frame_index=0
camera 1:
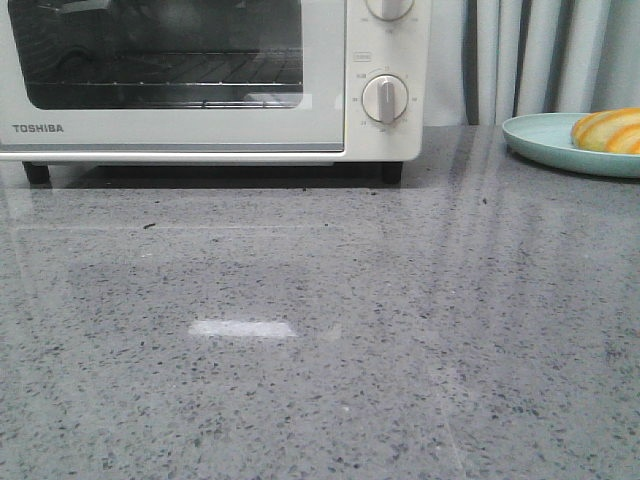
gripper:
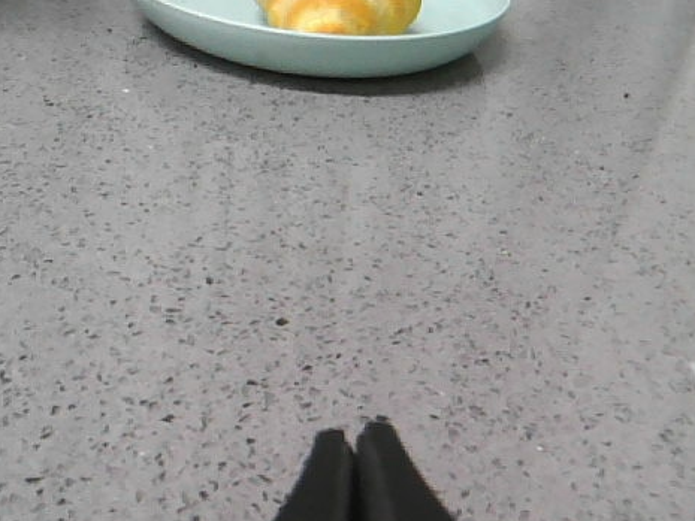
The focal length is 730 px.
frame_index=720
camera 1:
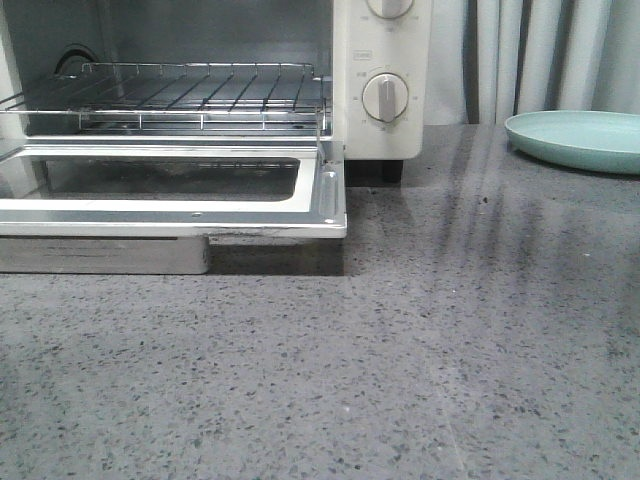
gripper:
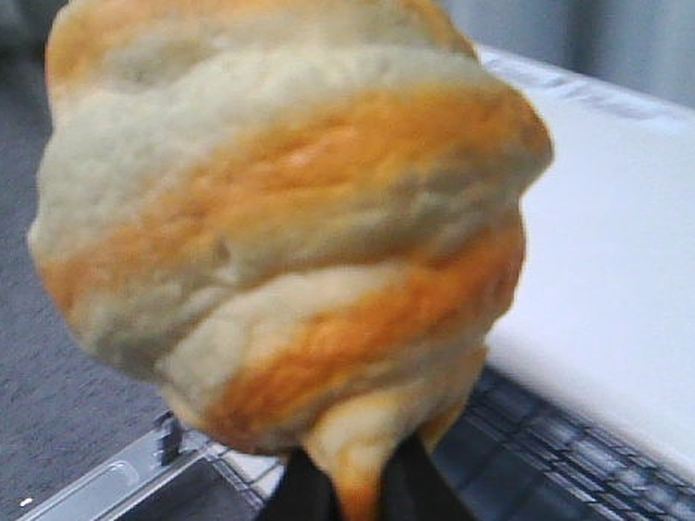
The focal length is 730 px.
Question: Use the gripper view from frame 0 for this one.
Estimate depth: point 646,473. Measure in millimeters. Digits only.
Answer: 176

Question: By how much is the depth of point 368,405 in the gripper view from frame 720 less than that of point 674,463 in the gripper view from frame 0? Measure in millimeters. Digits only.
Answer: 84

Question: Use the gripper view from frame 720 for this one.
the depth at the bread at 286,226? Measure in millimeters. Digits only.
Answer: 92

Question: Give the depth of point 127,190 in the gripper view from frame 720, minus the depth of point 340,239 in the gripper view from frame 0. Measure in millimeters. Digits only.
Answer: -149

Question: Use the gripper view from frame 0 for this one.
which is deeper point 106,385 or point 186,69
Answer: point 186,69

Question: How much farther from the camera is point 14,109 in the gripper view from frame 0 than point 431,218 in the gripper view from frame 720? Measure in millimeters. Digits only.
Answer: 193

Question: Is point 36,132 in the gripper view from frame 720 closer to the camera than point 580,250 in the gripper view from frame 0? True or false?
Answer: False

